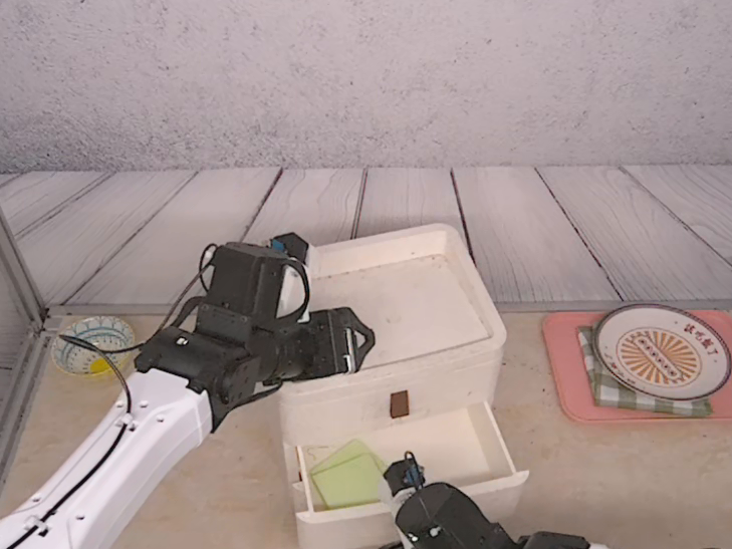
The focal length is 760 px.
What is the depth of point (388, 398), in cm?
85.7
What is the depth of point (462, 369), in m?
0.853
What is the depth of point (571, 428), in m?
1.087
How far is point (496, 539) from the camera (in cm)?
65.7
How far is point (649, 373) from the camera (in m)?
1.128
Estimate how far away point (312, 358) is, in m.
0.745
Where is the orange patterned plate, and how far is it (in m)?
(668, 351), 1.160 m
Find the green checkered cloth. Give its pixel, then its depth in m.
(606, 391), 1.104 m
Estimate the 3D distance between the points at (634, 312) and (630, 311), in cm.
0.7
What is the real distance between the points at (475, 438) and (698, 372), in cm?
39.6
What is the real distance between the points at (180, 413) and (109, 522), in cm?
9.5
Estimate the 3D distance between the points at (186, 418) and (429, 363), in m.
0.351
